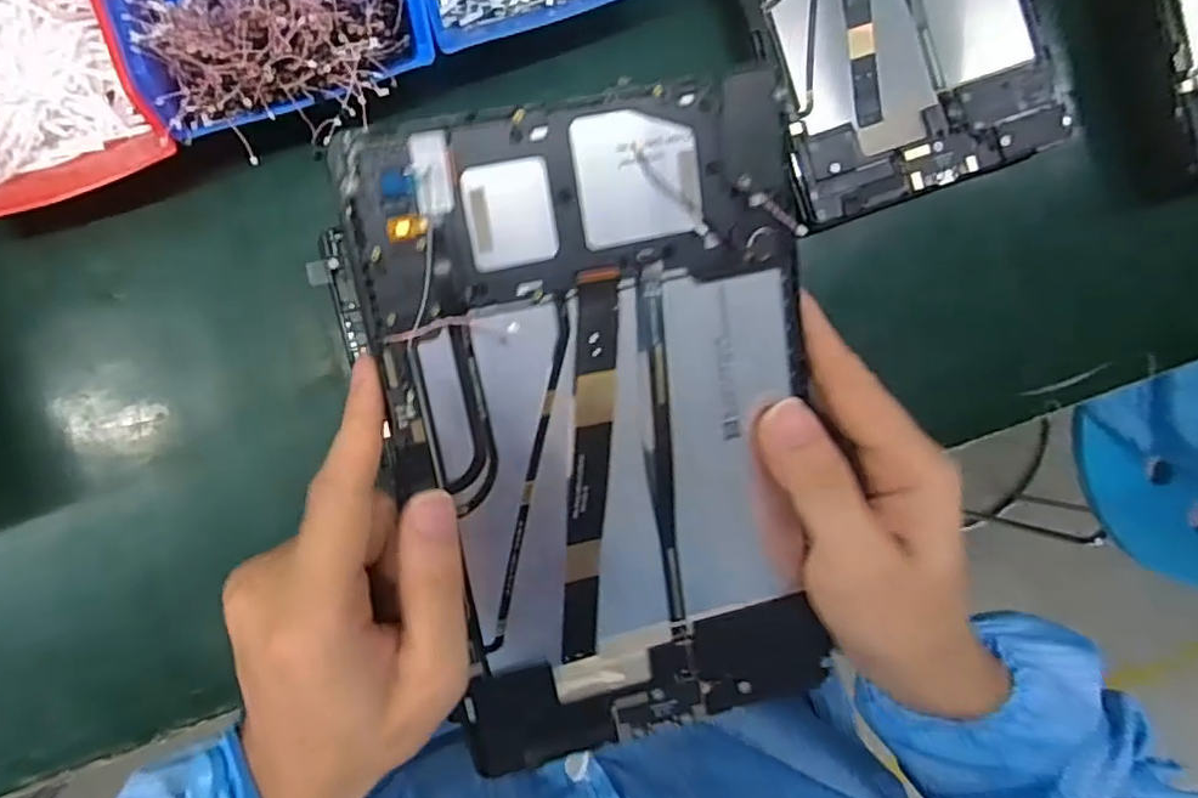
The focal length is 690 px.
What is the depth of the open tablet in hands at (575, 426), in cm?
24.6
